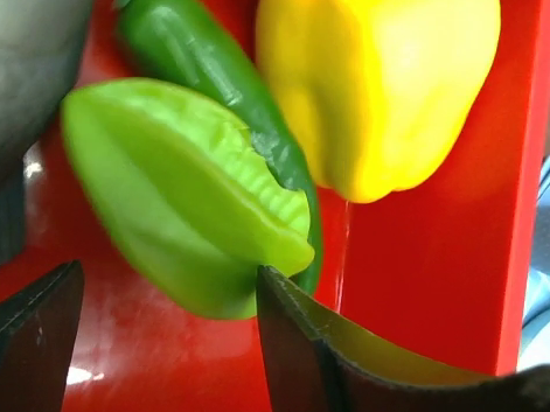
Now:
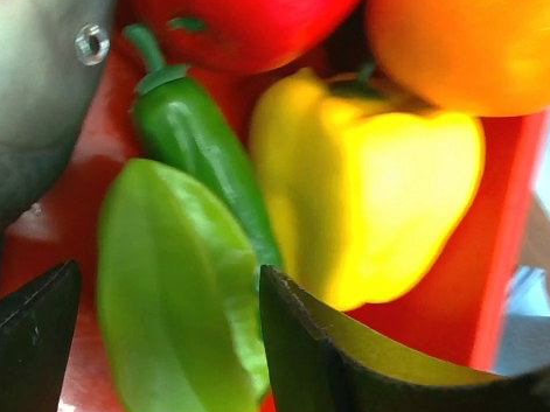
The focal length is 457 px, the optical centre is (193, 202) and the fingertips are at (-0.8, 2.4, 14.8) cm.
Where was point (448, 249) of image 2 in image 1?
[475, 122]
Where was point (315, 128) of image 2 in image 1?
[327, 6]
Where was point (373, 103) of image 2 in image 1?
out of view
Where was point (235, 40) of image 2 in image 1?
out of view
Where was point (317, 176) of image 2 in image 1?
[332, 57]
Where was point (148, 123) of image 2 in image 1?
[136, 37]
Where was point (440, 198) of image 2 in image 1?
[463, 62]
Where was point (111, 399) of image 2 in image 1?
[155, 323]
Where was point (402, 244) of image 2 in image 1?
[426, 119]
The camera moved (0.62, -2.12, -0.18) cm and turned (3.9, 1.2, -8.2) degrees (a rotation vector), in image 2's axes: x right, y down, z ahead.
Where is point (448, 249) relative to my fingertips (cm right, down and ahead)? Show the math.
In image 1: (475, 122)
Lens distortion: small
Without the rotation = (475, 122) rotated by (-3.9, -1.2, 8.2) degrees = (466, 194)
Parallax in y = 194 - 249 = -55 px
Pixels from centre = 194 - 202 = -8 px
Depth = (focal length * move down - pixels from centre * move ahead) / parallax = (457 * (-2.12) - (-8) * (-0.18)) / (-55) = (-968.84 - 1.44) / (-55) = -970.28 / (-55) = 17.6 cm
Right of the camera ≈ 10.0 cm
Down from the camera ≈ 1.8 cm
From the fingertips = (right, down, depth) - fingertips = (10.0, 1.8, 17.6) - (-0.8, 2.4, 14.8) = (10.8, -0.6, 2.8) cm
Between the fingers? no
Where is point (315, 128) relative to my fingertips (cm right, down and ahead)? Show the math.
In image 1: (327, 6)
Lens distortion: small
Without the rotation = (327, 6) rotated by (-3.9, -1.2, 8.2) degrees = (337, 62)
Parallax in y = 62 - 128 = -66 px
Pixels from centre = 62 - 202 = -140 px
Depth = (focal length * move down - pixels from centre * move ahead) / parallax = (457 * (-2.12) - (-140) * (-0.18)) / (-66) = (-968.84 - 25.2) / (-66) = -994.04 / (-66) = 15.1 cm
Right of the camera = (x - centre x) * depth / focal length = (315 - 193) * 15.1 / 457 = 4.0 cm
Down from the camera = (y - centre y) * depth / focal length = (128 - 202) * 15.1 / 457 = -2.4 cm
From the fingertips = (right, down, depth) - fingertips = (4.0, -2.4, 15.1) - (-0.8, 2.4, 14.8) = (4.8, -4.8, 0.3) cm
Between the fingers? no
